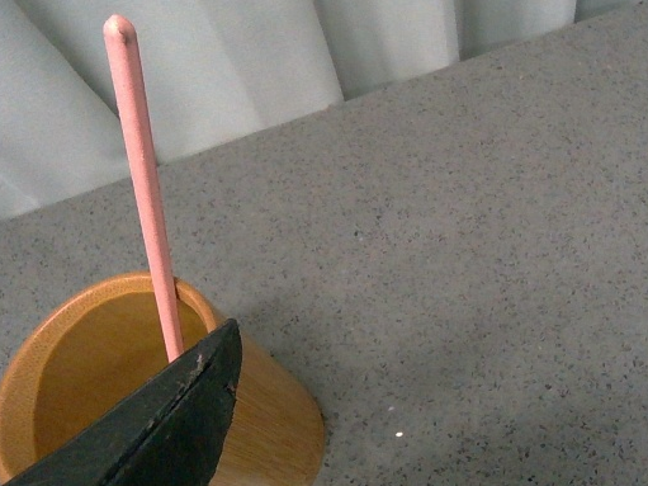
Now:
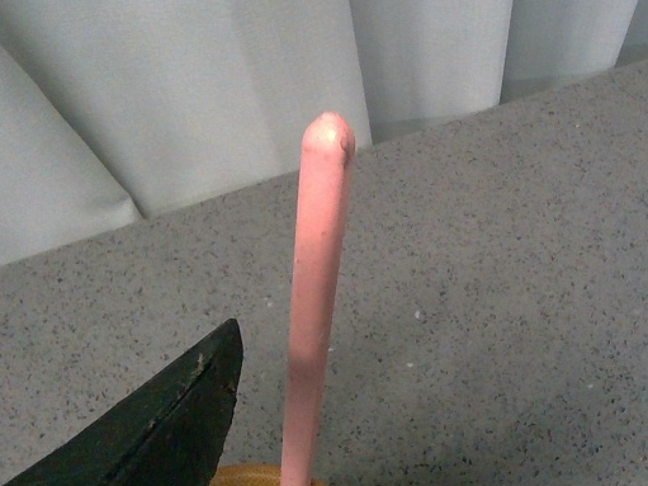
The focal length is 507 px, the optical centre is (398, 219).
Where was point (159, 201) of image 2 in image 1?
[168, 151]
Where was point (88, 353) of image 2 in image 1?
[106, 263]
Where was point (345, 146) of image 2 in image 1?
[126, 36]
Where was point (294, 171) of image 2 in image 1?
[273, 127]
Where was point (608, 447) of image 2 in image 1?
[494, 333]
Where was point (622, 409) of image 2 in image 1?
[512, 305]
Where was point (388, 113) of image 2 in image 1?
[359, 75]
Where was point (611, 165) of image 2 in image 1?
[545, 110]
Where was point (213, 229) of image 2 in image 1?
[206, 171]
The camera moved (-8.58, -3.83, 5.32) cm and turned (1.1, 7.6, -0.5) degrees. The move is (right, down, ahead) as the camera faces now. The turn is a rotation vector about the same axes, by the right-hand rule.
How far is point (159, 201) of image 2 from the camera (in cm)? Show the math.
In image 1: (168, 151)
Lens distortion: small
Without the rotation = (168, 151) rotated by (-1.1, -7.6, 0.5) degrees = (83, 154)
Shift in x = 83 - 159 = -76 px
Pixels from centre = 83 - 398 = -315 px
Depth = (focal length · move right - pixels from centre · move ahead) / shift = (507 · (-8.58) - (-315) · 5.32) / (-76) = (-4350.06 - (-1675.8)) / (-76) = -2674.26 / (-76) = 35.2 cm
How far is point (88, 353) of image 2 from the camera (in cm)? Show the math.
In image 1: (106, 263)
Lens distortion: small
Without the rotation = (106, 263) rotated by (-1.1, -7.6, 0.5) degrees = (7, 274)
Shift in x = 7 - 88 = -81 px
Pixels from centre = 7 - 398 = -391 px
Depth = (focal length · move right - pixels from centre · move ahead) / shift = (507 · (-8.58) - (-391) · 5.32) / (-81) = (-4350.06 - (-2080.12)) / (-81) = -2269.94 / (-81) = 28.0 cm
